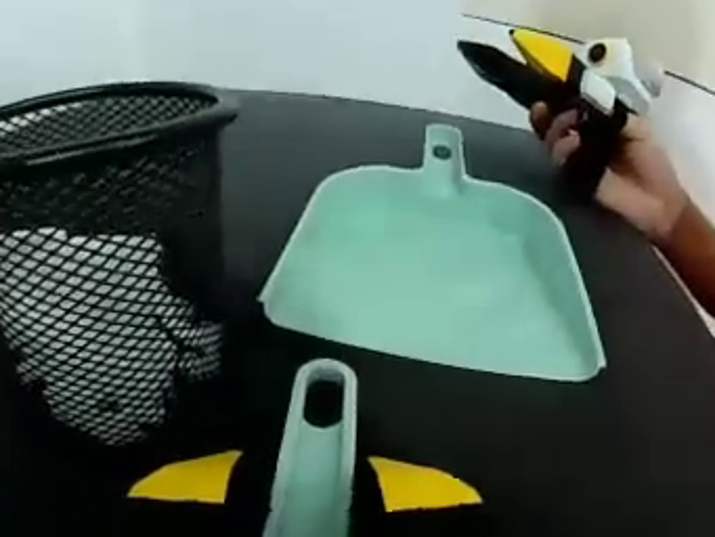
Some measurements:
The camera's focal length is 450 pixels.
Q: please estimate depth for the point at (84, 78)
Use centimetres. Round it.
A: 53 cm
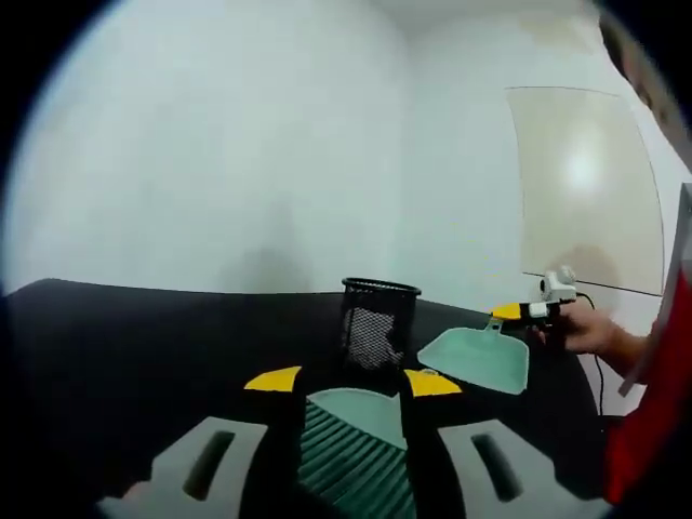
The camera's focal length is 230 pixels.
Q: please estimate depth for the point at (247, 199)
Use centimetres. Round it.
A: 51 cm
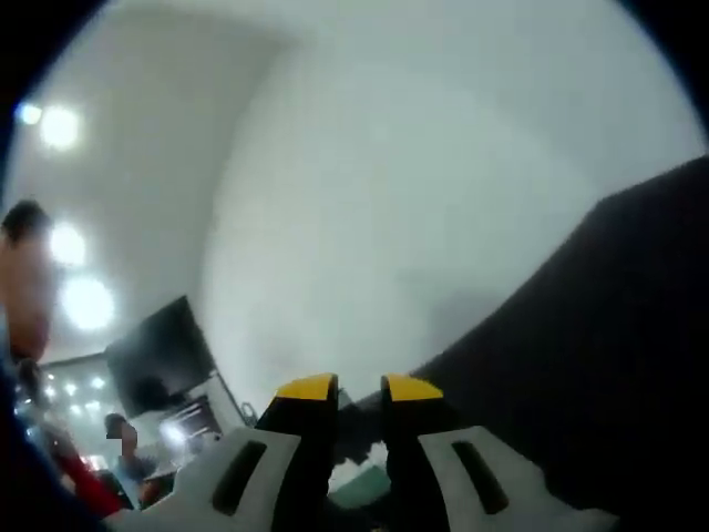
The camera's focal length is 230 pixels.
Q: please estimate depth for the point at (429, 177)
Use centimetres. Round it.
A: 57 cm
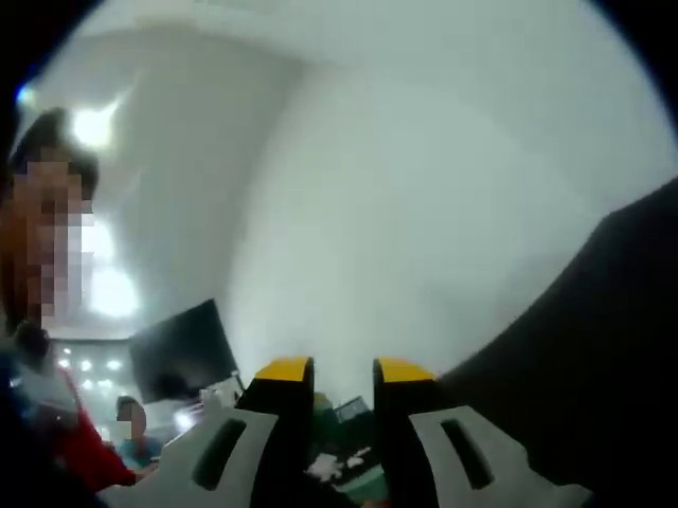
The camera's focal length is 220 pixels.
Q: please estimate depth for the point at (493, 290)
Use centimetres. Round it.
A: 49 cm
